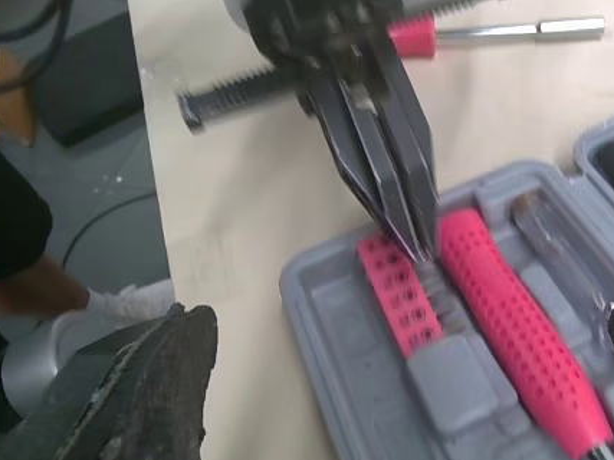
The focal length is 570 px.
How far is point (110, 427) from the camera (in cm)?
6.2
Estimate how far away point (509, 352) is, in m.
0.19
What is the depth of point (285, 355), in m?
0.22
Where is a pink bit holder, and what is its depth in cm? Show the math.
Location: (401, 295)
Endpoints: (380, 302), (419, 283)
Apparent size = √((419 − 380)² + (302 − 283)²) = 43 px
Real size ≈ 1.6 cm
Depth = focal length × real size ÷ apparent size = 570 × 1.6 ÷ 43 = 21.2 cm
